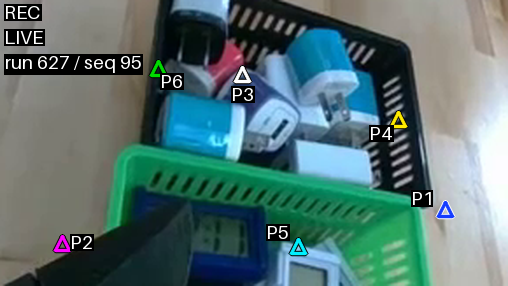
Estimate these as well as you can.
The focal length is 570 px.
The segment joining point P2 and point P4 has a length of 0.19 metres.
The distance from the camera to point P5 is 0.28 metres.
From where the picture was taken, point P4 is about 0.33 metres away.
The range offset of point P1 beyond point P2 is 0.10 metres.
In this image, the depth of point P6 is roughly 0.28 metres.
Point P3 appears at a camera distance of 0.29 metres.
